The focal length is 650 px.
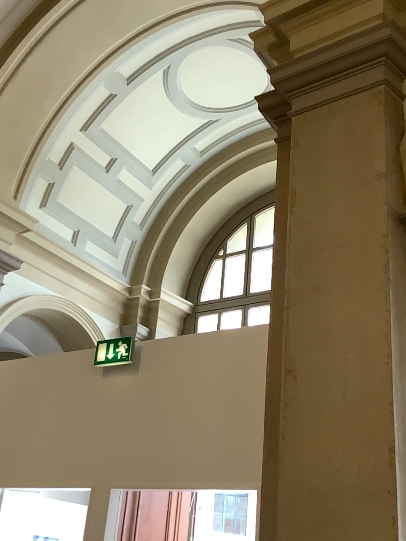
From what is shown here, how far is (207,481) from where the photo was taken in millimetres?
4187

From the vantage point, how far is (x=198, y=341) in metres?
4.72

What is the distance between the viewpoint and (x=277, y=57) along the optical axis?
3.93 m

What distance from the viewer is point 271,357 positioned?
10.5 ft

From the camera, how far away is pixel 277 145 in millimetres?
3712

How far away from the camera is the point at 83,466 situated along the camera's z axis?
480 cm

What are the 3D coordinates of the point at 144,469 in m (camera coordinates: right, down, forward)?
(-0.42, 1.41, 4.51)

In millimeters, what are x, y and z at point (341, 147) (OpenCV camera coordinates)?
(727, -642, 3437)

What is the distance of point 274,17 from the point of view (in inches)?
158

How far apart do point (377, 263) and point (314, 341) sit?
1.57 feet

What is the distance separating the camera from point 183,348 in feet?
15.7

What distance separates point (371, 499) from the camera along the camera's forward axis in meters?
2.61

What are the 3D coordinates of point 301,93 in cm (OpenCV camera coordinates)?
(56, -100, 371)

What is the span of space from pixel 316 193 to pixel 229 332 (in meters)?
1.50

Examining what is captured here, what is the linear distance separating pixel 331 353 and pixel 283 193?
0.99 m
